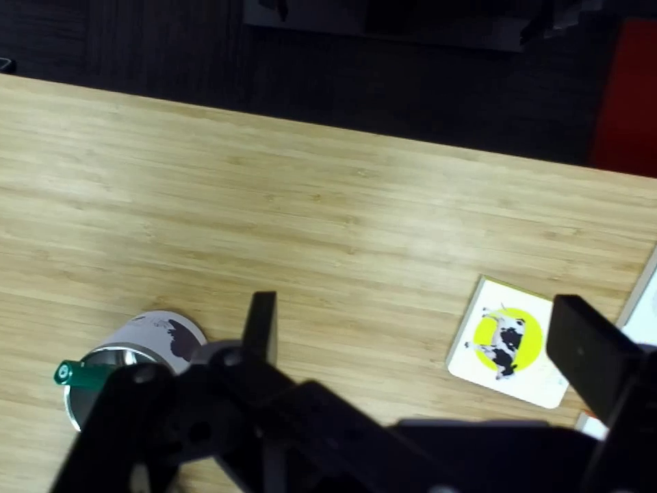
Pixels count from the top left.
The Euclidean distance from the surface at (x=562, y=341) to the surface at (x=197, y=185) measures 34 centimetres.
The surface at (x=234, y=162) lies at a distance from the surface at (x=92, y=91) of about 13 centimetres.
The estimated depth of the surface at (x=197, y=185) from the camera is 43 centimetres.
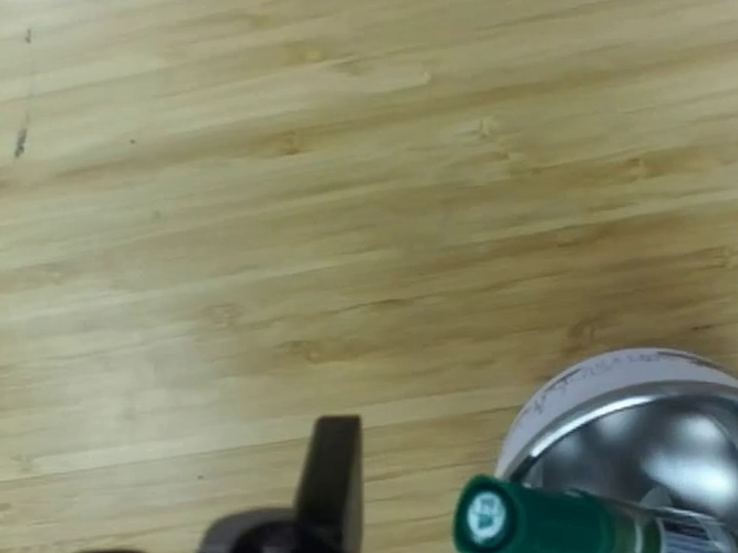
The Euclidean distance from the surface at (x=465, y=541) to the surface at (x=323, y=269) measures 13 centimetres.
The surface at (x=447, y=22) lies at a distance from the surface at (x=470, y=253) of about 7 centimetres.
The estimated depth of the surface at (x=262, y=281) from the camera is 30 centimetres.
